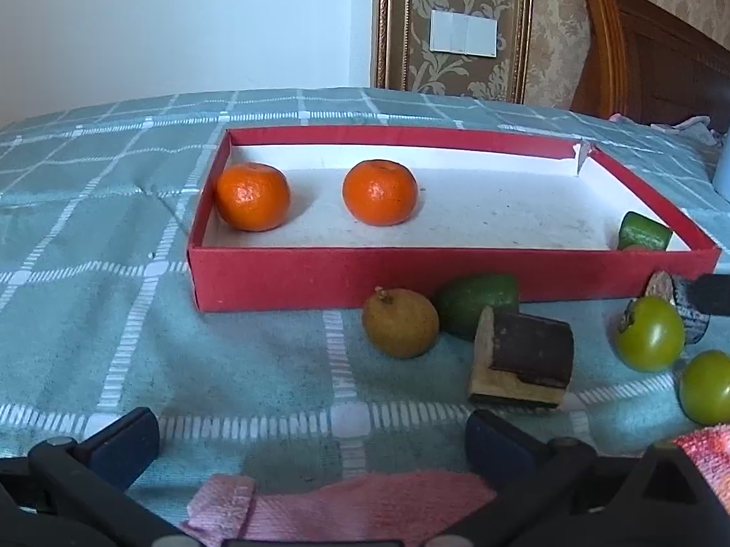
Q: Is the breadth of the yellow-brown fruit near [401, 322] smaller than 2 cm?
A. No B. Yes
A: A.
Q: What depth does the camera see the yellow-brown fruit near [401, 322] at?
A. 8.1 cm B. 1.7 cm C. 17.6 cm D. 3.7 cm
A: C.
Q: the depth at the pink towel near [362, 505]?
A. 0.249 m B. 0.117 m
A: B.
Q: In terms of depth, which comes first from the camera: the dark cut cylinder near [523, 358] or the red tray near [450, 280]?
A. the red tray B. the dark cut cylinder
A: B.
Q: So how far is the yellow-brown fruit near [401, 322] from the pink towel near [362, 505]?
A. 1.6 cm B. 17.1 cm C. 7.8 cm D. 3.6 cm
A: C.
